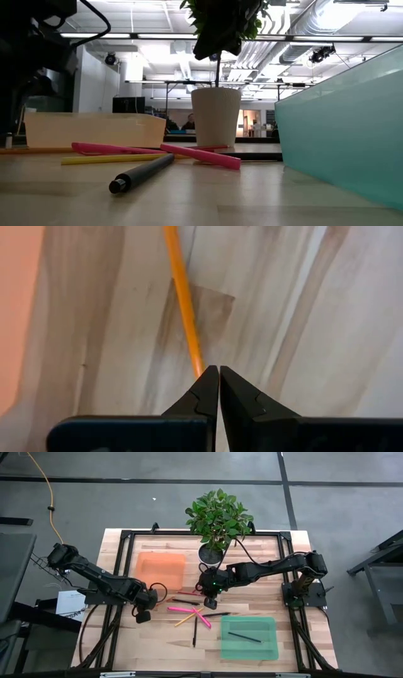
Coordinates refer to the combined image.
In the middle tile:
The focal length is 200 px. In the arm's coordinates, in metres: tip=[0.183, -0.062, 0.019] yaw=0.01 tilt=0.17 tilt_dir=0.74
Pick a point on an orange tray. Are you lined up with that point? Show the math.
Orange tray: pixel (16, 301)
Going straight down, the gripper lands at: (210, 354)
Gap right in the picture ≈ -0.119 m
Gap up in the picture ≈ 0.040 m
Picture right, in the arm's axes = (cos(yaw), sin(yaw)) = (cos(0.01), sin(0.01)) = (1.000, 0.010)
Picture up, in the arm's axes = (-sin(yaw), cos(yaw)) = (-0.010, 1.000)
Move = gap right × picture right + gap up × picture up = -0.119 × (1.000, 0.010) + 0.040 × (-0.010, 1.000) = (-0.119, 0.039) m
New position = tip + move = (0.183, -0.062) + (-0.119, 0.039) = (0.064, -0.023) m
Distance to move = √((-0.119)² + 0.039²) = 0.125 m
Lined up (within 0.02 m)? 0.125 ≥ 0.02, so no
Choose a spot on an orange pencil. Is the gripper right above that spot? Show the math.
Orange pencil: pixel (183, 295)
Going straight down, the gripper lands at: (210, 354)
Gap right in the picture ≈ -0.018 m
Gap up in the picture ≈ 0.042 m
Picture right, in the arm's axes = (cos(yaw), sin(yaw)) = (cos(0.01), sin(0.01)) = (1.000, 0.010)
Picture up, in the arm's axes = (-sin(yaw), cos(yaw)) = (-0.010, 1.000)
Move = gap right × picture right + gap up × picture up = -0.018 × (1.000, 0.010) + 0.042 × (-0.010, 1.000) = (-0.018, 0.042) m
New position = tip + move = (0.183, -0.062) + (-0.018, 0.042) = (0.165, -0.020) m
Distance to move = √((-0.018)² + 0.042²) = 0.046 m
Lined up (within 0.02 m)? 0.046 ≥ 0.02, so no
